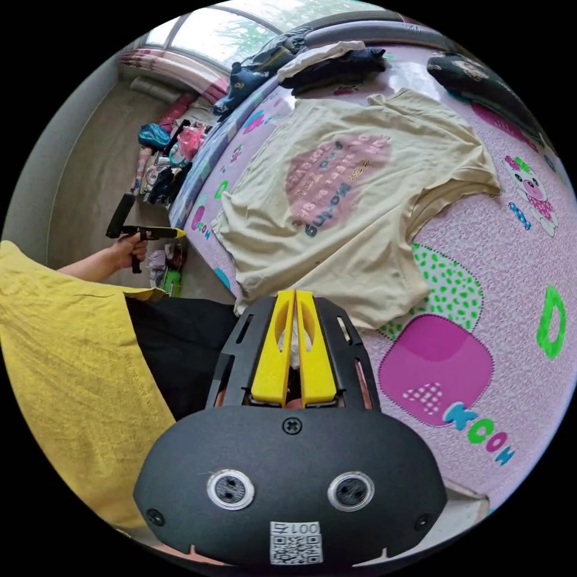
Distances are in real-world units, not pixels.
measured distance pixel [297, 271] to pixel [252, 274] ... 95 mm
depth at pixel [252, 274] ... 328 mm
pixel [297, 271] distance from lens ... 287 mm
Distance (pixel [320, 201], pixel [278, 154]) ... 248 mm
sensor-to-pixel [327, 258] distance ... 261 mm
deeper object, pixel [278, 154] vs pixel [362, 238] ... Pixel [278, 154]
